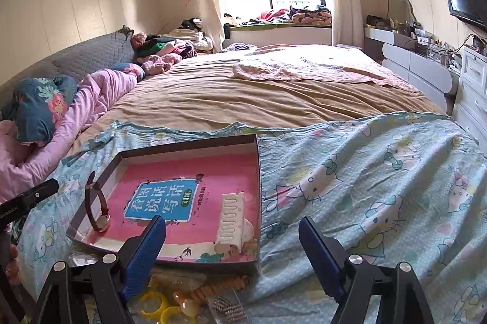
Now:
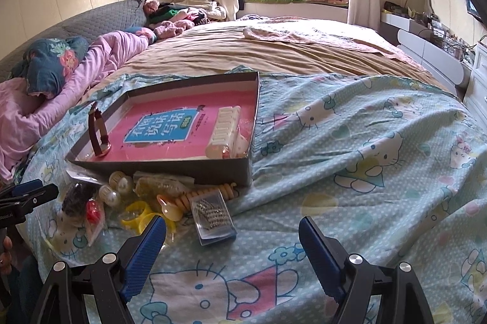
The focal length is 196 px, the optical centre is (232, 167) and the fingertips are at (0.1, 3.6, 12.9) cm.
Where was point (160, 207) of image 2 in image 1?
[177, 303]
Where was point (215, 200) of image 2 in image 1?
[229, 296]
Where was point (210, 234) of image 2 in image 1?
out of view
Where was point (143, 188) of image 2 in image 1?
[157, 284]
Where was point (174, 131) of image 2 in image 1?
[175, 209]
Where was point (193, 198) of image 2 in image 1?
[208, 295]
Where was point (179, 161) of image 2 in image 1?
[191, 262]
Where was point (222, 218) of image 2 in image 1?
[238, 314]
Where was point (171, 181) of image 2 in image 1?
[184, 278]
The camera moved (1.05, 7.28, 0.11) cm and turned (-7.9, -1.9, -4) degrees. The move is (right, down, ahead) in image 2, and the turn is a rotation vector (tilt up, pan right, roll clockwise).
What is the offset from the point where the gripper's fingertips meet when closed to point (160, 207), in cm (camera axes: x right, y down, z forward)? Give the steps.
In image 1: (177, 303)
Lens distortion: too large to triangulate
Estimated depth ≈ 18.5 cm
Right of the camera ≈ -7.3 cm
Down from the camera ≈ 4.0 cm
From the fingertips = (right, down, depth) - fingertips = (-7.3, 4.0, 18.5) - (0.1, 3.6, 12.9) = (-7.4, 0.4, 5.6) cm
Is that point where the fingertips would close? no
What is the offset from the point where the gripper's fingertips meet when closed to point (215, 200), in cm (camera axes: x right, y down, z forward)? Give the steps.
In image 1: (229, 296)
Lens distortion: too large to triangulate
Estimated depth ≈ 16.9 cm
Right of the camera = (x - centre x) × depth / focal length = (215 - 232) × 16.9 / 196 = -1.5 cm
Down from the camera = (y - centre y) × depth / focal length = (200 - 167) × 16.9 / 196 = 2.8 cm
From the fingertips = (right, down, depth) - fingertips = (-1.5, 2.8, 16.9) - (0.1, 3.6, 12.9) = (-1.6, -0.8, 4.0) cm
Is that point where the fingertips would close? no
